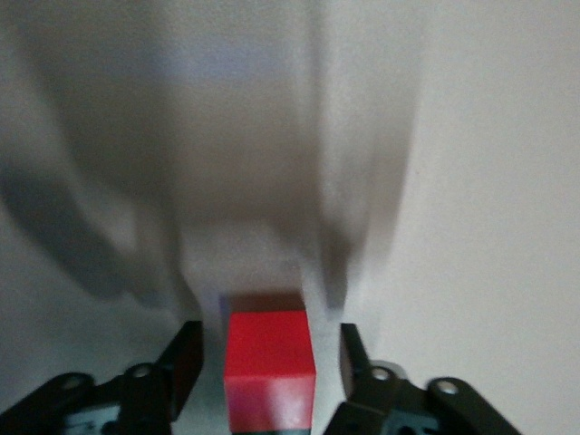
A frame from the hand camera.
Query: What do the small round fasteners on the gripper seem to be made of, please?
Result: They seem to be made of metal.
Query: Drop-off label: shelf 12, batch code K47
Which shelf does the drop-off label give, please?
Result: Shelf 12
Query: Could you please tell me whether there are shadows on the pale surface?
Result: Yes, there are.
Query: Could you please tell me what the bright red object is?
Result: It is a red block.
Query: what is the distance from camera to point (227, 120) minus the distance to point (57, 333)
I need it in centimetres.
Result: -4.3 cm
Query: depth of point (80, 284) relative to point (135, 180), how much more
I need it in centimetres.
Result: 2.2 cm
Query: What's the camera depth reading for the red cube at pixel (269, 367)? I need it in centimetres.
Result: 12.8 cm
